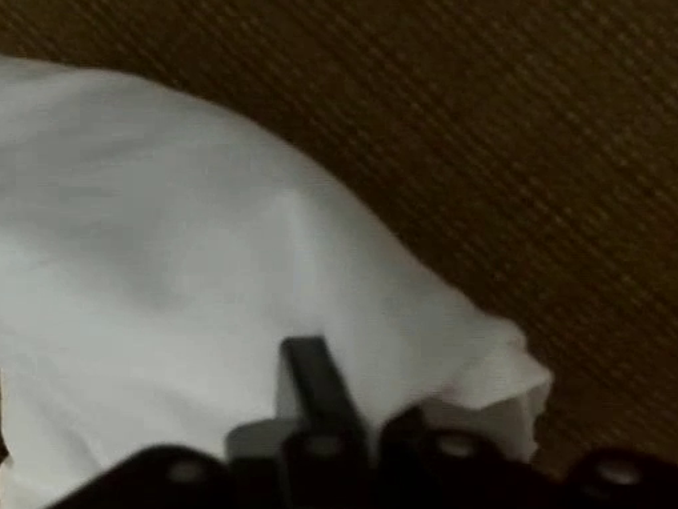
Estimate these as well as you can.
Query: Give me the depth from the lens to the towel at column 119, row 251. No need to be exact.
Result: About 180 millimetres
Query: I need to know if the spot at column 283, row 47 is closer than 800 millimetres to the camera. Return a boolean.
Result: True
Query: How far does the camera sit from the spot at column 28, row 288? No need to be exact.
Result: About 181 millimetres
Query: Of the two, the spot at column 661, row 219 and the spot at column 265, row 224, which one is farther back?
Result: The spot at column 661, row 219
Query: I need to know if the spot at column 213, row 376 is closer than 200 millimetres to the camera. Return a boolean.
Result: True
